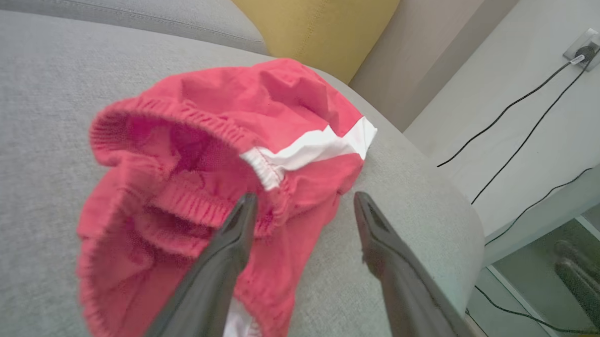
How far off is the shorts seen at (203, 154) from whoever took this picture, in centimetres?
12.3 cm
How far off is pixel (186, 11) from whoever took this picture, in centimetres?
49.5 cm
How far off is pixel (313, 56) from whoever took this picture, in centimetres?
70.5 cm
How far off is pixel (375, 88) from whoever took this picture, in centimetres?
83.4 cm
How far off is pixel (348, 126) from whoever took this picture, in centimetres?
27.0 cm
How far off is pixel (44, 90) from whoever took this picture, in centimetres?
15.3 cm
